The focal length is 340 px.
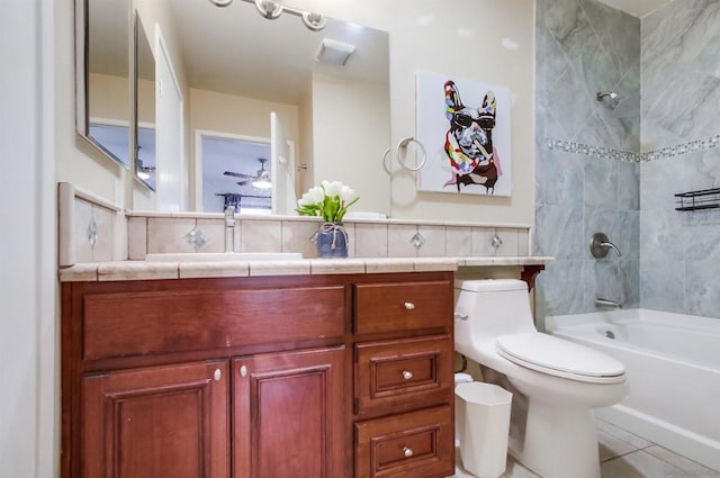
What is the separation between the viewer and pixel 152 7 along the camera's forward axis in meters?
1.38

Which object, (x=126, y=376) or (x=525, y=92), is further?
(x=525, y=92)

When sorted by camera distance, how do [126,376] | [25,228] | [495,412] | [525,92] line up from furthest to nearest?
1. [525,92]
2. [495,412]
3. [126,376]
4. [25,228]

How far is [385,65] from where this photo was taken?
1783 millimetres

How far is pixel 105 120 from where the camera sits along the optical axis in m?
1.02

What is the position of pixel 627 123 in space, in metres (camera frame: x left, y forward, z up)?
(-1.99, 2.49, 0.86)

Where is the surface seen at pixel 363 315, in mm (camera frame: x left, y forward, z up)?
(-13, 1067, -244)

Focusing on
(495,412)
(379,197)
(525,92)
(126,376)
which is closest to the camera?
(126,376)

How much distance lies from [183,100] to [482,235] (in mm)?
1700

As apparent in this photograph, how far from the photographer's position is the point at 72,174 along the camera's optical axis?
33.1 inches

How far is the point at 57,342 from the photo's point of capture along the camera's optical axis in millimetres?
758

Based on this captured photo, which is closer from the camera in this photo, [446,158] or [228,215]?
[228,215]

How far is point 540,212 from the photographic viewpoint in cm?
216

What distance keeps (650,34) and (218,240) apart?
3.35 meters

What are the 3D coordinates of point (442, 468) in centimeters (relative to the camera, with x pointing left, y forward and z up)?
(-29, 117, -80)

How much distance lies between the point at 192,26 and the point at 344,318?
1456 mm

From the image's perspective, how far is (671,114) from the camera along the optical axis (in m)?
2.38

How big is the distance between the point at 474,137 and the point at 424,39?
2.00 feet

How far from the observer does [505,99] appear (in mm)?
2059

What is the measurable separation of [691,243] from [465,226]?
164 cm

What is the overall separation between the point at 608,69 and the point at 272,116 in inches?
96.2

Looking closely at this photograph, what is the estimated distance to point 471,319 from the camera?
1.53 metres

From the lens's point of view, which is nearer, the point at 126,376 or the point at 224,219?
the point at 126,376
